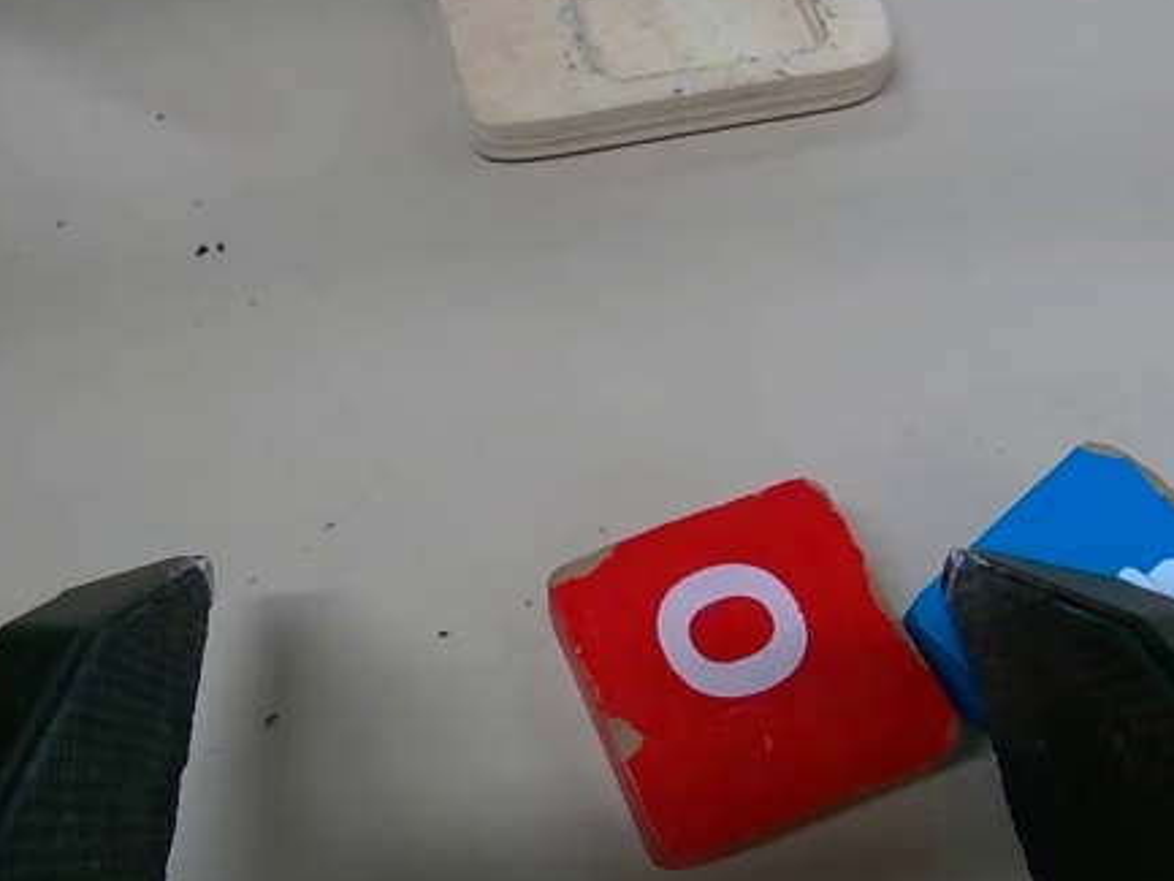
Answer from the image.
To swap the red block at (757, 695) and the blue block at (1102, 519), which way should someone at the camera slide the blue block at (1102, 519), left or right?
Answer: left
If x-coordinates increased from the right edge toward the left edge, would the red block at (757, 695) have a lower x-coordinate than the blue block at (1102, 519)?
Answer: no
